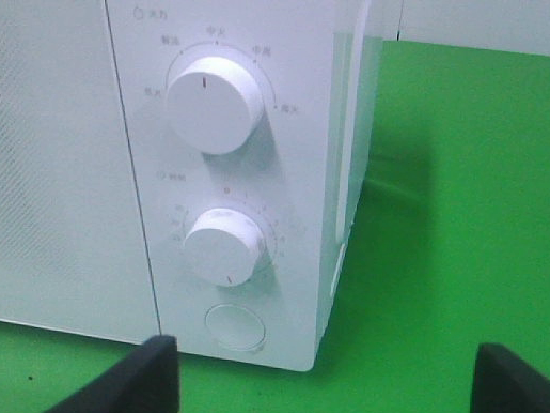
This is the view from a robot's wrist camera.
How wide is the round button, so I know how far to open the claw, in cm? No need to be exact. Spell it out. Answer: Three centimetres
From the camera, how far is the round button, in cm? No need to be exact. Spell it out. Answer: Thirty centimetres
